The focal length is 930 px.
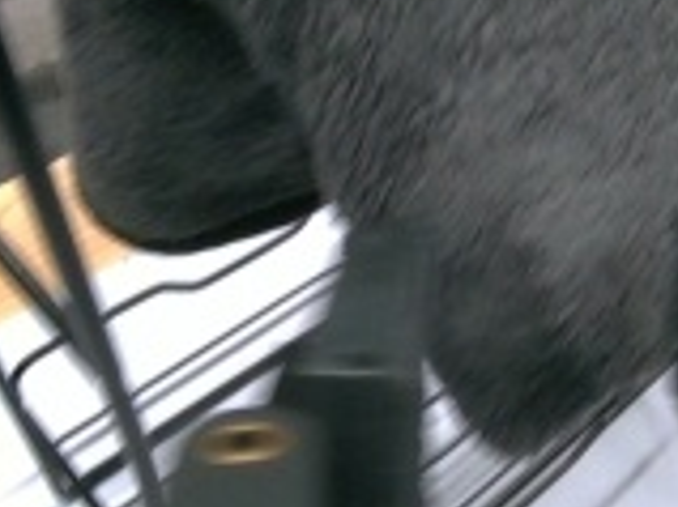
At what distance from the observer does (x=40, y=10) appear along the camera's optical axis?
164.6 centimetres

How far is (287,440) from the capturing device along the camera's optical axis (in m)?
0.070

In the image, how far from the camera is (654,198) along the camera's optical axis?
13.2cm

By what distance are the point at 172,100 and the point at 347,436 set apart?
0.233 ft

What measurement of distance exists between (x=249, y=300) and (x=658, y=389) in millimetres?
177

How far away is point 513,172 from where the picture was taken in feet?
0.415

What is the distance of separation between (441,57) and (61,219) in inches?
2.08

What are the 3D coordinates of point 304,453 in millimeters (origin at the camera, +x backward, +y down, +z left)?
(-68, 14, 2)

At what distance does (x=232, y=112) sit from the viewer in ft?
0.446

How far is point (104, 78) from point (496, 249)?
5.7cm

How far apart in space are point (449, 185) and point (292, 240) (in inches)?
11.96

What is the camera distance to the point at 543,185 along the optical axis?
127mm

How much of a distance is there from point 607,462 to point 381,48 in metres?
0.275

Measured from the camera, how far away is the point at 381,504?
0.255ft

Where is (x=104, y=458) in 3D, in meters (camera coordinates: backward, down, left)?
(-0.354, 0.075, 0.084)

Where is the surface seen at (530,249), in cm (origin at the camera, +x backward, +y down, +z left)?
(-12.7, -0.1, -2.7)

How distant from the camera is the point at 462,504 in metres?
0.338

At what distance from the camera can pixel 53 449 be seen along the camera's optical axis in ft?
1.025
